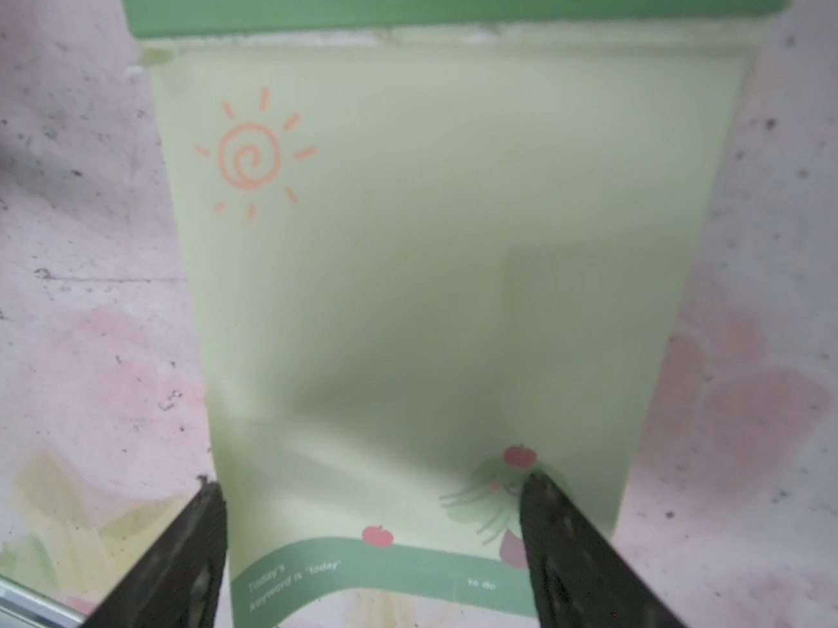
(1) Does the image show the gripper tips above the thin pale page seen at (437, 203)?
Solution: No.
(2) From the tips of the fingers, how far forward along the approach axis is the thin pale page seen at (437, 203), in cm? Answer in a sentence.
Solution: Looking down the gripper's axis, the fingertips are behind the thin pale page seen at (437, 203) by 0.8 cm.
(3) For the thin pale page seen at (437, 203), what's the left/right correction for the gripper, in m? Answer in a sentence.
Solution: The horizontal offset in the image from the tool tip to the thin pale page seen at (437, 203) is 0.011 m right.
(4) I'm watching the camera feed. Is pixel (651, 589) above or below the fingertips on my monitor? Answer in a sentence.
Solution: In the photo, pixel (651, 589) is below the fingertips.
